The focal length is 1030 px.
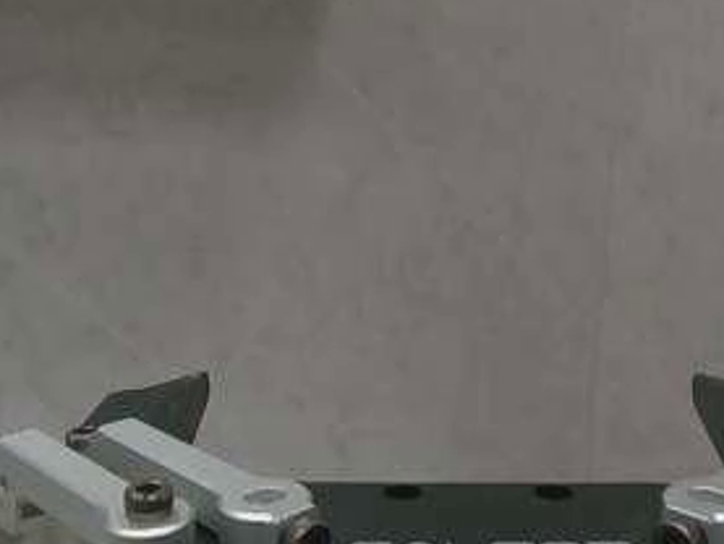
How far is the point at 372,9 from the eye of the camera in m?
0.581

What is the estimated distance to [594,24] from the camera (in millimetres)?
592

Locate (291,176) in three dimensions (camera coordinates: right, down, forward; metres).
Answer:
(-0.042, -0.057, 0.601)

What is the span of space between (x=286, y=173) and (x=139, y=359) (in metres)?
0.142

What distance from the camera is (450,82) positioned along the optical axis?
594 mm

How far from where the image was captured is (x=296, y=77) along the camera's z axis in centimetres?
58.7

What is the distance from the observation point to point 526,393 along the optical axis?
646 mm

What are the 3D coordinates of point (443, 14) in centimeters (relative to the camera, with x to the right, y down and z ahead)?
(4.7, -15.2, 58.4)

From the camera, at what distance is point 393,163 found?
1.980 feet

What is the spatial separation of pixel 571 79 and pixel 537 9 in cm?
4.7

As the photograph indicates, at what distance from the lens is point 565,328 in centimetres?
63.7

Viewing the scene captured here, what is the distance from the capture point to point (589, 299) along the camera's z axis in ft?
2.080

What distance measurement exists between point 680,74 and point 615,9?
0.190 ft

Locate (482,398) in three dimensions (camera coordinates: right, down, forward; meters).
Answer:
(0.074, 0.078, 0.644)

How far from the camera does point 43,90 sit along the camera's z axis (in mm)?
580

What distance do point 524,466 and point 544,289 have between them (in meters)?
0.116

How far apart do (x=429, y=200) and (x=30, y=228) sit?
0.235m

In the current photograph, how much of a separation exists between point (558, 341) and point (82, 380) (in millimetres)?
290
